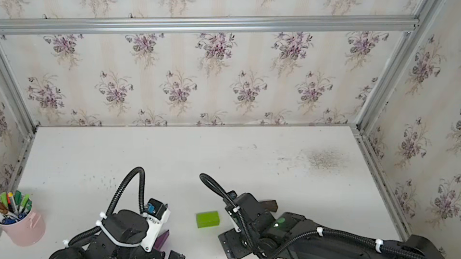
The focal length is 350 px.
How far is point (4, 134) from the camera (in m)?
1.108
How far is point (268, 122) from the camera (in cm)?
127.0
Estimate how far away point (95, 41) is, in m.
1.025
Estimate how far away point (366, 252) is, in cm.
50.7
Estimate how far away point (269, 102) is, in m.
1.197
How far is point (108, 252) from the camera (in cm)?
53.7
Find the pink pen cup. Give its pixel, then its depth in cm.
(29, 230), 88.1 cm
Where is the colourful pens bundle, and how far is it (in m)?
(13, 207), 0.901 m
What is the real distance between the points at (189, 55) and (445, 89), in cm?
69.8
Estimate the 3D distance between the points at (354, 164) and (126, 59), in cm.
79.7
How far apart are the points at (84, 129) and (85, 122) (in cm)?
2.3
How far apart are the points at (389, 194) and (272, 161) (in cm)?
37.8
